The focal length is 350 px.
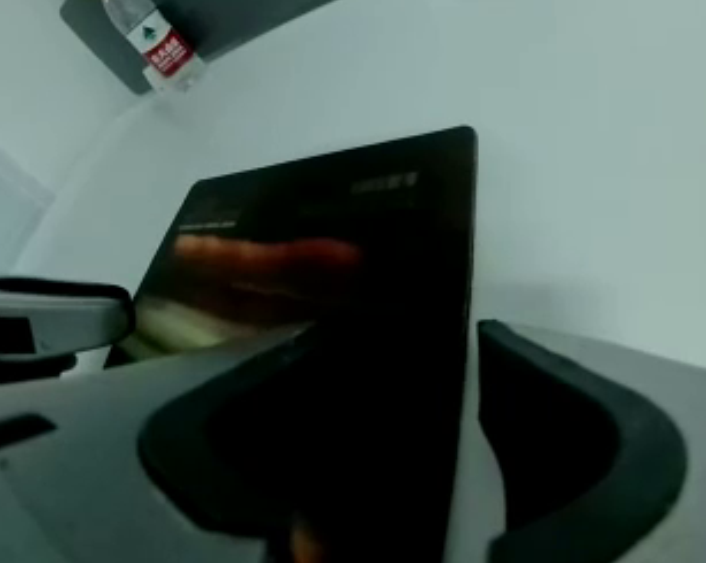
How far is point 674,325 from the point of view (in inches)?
3.21

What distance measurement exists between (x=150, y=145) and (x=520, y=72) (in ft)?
1.532

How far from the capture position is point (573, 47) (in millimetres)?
128

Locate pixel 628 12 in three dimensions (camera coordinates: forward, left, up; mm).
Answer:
(113, -154, 137)

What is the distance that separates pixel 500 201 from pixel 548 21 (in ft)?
0.435

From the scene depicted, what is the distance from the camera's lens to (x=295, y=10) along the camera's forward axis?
36.4cm

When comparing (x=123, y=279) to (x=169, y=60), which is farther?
(x=169, y=60)

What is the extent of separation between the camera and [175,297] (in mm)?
218

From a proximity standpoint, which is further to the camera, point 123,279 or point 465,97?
point 123,279

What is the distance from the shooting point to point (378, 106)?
0.196 metres

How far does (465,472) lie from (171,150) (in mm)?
409

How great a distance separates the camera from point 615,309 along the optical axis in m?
0.094

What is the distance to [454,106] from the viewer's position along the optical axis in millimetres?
161

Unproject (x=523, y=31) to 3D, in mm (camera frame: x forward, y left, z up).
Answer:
(152, -102, 145)

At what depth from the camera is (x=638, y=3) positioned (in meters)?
0.110

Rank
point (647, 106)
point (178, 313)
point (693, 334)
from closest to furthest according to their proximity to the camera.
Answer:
point (693, 334) → point (647, 106) → point (178, 313)

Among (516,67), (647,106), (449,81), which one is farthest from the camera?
(449,81)

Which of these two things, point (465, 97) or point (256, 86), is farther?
point (256, 86)

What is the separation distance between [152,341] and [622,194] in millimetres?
251

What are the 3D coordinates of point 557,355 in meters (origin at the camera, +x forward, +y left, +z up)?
(0.074, -0.045, -0.019)

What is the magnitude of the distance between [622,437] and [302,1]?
1.634ft

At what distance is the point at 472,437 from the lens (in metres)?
0.116

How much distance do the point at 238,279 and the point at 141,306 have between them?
0.097 metres
